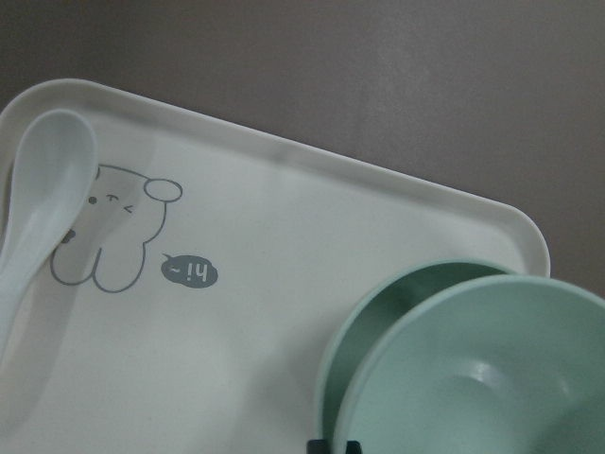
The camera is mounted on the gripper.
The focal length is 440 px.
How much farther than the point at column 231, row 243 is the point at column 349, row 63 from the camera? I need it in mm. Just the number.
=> 36
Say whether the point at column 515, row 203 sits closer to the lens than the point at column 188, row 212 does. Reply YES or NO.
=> NO
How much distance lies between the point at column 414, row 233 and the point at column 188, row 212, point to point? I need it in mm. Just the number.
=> 129
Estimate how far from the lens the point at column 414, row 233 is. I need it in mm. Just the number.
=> 259
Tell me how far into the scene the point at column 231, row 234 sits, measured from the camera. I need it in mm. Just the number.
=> 234
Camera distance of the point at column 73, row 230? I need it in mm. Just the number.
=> 216
